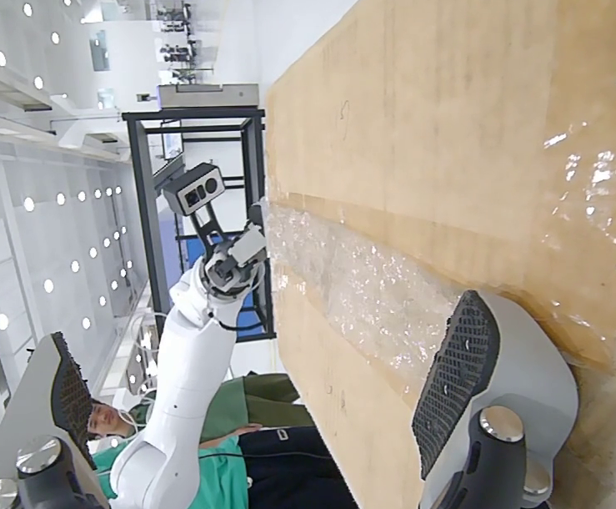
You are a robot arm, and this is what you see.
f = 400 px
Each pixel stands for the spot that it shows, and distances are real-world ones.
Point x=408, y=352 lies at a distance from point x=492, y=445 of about 0.08 meters.
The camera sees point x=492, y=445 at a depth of 0.07 meters.
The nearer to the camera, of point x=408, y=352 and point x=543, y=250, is point x=543, y=250.
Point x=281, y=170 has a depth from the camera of 0.30 meters.
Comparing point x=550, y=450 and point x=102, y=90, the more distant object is point x=102, y=90.
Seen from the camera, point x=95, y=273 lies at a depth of 5.64 meters.
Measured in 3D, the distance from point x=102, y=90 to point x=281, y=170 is 5.99 meters.
